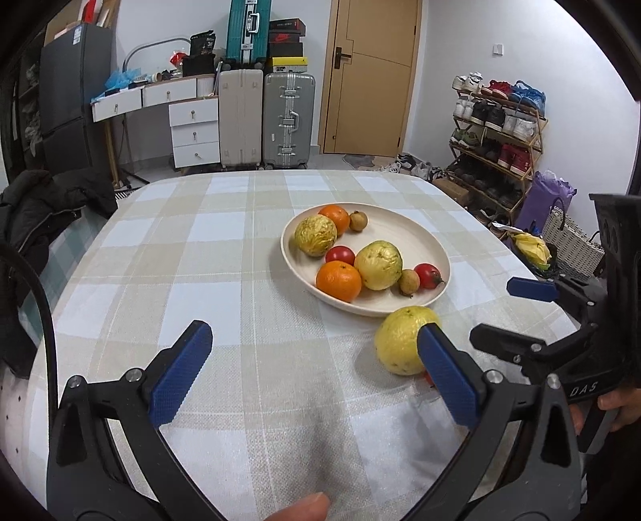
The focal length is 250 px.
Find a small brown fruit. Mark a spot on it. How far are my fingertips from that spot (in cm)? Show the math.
Where the fingertips would meet: at (314, 315), depth ≈ 13.1 cm
Small brown fruit: at (408, 283), depth ≈ 26.7 cm
Ahead = object depth − fingertip depth = 26.7 − 13.1 = 13.6 cm
Right of the fingertips ≈ 10.8 cm
Down from the fingertips ≈ 0.2 cm
Straight-line distance = √(ahead² + right² + down²) = √(13.6² + 10.8² + 0.2²) = 17.4 cm
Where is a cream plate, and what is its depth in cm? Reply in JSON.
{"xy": [417, 245], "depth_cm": 35.3}
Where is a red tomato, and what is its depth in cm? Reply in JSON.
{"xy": [428, 273], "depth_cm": 27.3}
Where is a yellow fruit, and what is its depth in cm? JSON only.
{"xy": [395, 339], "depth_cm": 17.7}
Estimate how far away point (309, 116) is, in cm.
191.1
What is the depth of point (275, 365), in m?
0.200
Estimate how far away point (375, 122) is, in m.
2.916
